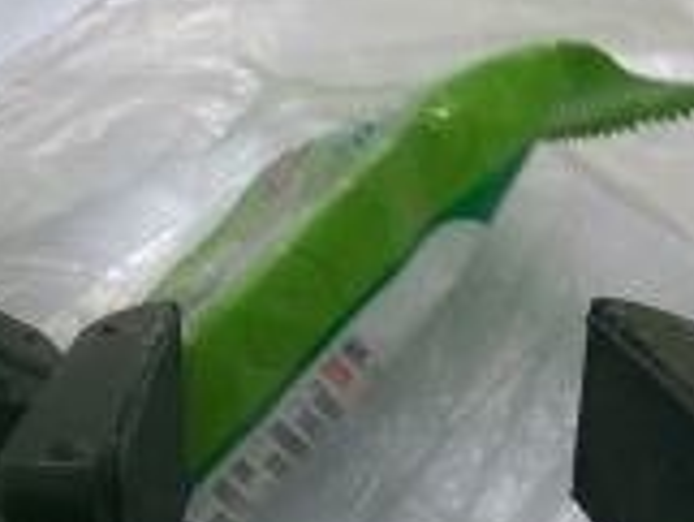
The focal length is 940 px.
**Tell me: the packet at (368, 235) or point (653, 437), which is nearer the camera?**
That's point (653, 437).

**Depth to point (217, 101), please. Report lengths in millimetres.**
238 millimetres, roughly.

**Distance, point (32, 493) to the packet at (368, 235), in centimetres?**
I'd say 7.7 centimetres.

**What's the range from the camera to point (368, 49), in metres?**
Around 0.232 metres.

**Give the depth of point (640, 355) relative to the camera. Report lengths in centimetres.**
9.0 centimetres, roughly.

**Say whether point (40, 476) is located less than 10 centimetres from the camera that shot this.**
Yes.

